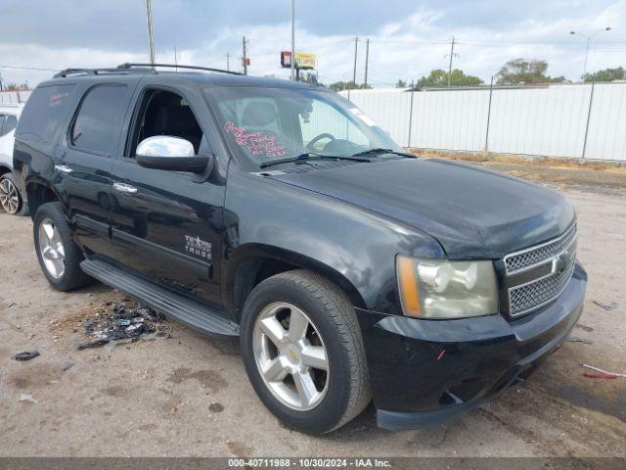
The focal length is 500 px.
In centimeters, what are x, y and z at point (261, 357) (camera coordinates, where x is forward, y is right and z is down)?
(276, -28, 68)

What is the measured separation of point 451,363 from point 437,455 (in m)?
0.67

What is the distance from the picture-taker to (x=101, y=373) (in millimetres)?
3258

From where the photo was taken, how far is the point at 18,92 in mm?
37594

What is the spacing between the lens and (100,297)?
456 cm

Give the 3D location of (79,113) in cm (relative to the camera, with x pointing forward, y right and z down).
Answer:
(426, -199, -104)

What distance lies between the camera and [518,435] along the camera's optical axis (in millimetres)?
2654

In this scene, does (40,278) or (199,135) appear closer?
(199,135)

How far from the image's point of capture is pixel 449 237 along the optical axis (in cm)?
221

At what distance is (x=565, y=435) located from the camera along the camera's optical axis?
2.65m

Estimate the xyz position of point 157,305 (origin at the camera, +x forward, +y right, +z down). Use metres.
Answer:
(3.36, -1.04, 0.48)

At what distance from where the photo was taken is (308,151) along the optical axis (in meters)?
3.26

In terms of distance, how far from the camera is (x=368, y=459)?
2479 mm

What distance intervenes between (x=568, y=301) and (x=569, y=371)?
85 centimetres

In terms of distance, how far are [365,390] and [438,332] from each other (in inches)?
18.6

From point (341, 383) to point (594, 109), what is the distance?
17.6 meters

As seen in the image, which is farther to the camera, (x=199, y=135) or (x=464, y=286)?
(x=199, y=135)

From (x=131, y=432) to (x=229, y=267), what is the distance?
1.01 metres

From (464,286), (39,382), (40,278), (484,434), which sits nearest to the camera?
(464,286)

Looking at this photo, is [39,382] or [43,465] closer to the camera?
[43,465]

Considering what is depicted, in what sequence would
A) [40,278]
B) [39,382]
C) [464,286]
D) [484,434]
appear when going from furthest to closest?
[40,278] > [39,382] > [484,434] > [464,286]

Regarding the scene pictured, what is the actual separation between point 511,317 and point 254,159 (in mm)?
1644

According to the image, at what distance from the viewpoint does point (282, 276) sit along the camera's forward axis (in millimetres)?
2523
